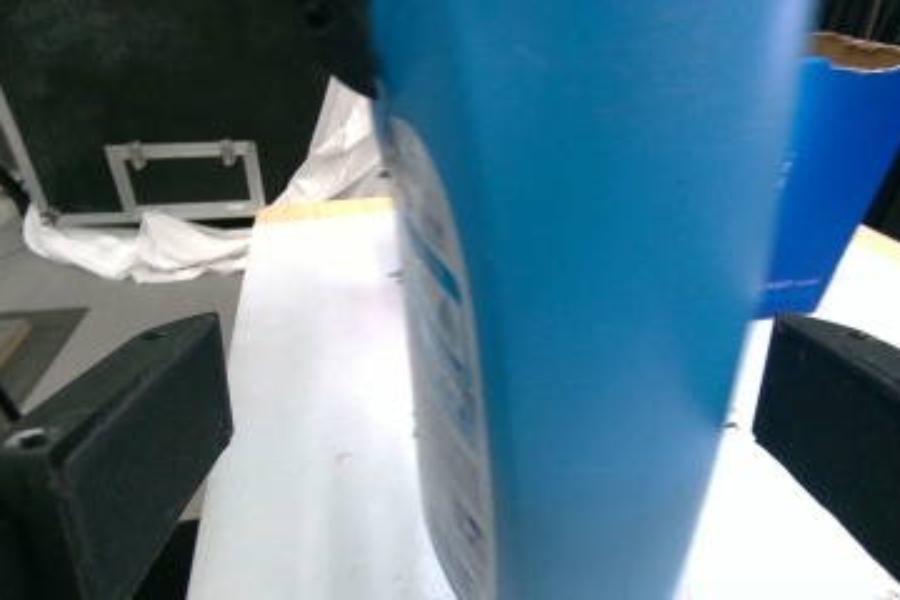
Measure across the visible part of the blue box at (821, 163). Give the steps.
Physical span ≈ 14.5 cm
Edges: (767, 273), (881, 45)
Span in the image = sqrt((881 - 767)^2 + (273 - 45)^2) = 255 px
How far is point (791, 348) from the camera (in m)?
0.102
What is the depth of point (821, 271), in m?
0.350
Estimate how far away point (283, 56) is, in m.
1.604
